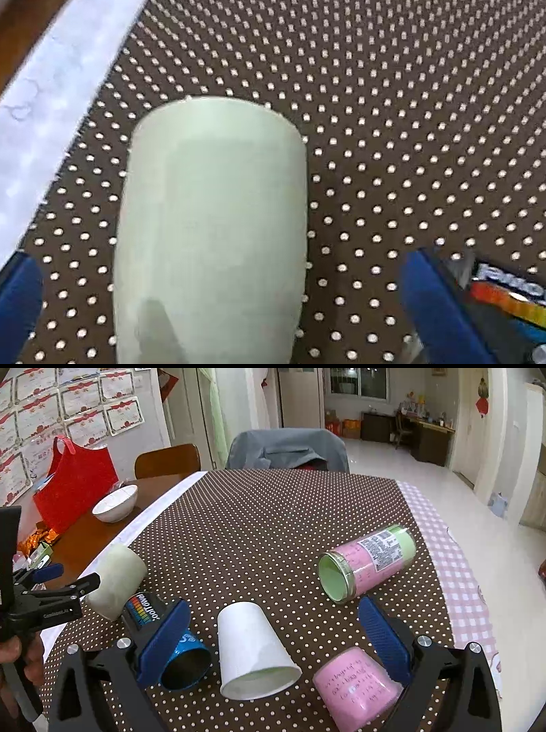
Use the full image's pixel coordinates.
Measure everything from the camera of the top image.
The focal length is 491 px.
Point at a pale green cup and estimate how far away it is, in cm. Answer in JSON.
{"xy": [213, 248], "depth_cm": 15.8}
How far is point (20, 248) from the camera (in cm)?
24.2
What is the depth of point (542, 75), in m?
0.286
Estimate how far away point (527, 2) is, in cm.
34.5
